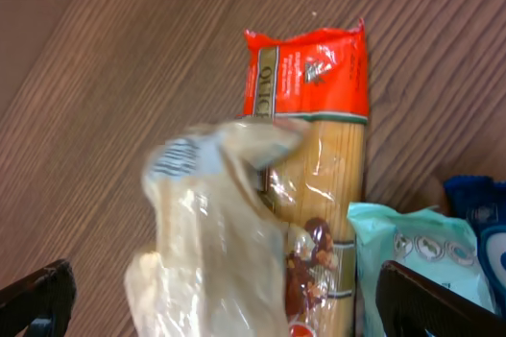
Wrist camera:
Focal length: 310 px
Suppose the picture is rotated 180 degrees. Which side of the gripper would the pasta packet seen at (306, 83) then be on, left or right?
left
If this photo were rotated 90 degrees counterclockwise, would the blue pack seen at (490, 203) be below or above the pasta packet seen at (306, 83)?
above
Seen from the wrist camera, if the gripper carried a box over to the blue pack seen at (490, 203), which way would the gripper move, right or left?
right
Which way, right or left, should you tell someone standing in front of the camera and facing it to turn so the teal pack seen at (421, 239) is straight ahead?
left
The teal pack seen at (421, 239) would vanish from the frame earliest under a pan in which direction, right or left?
left
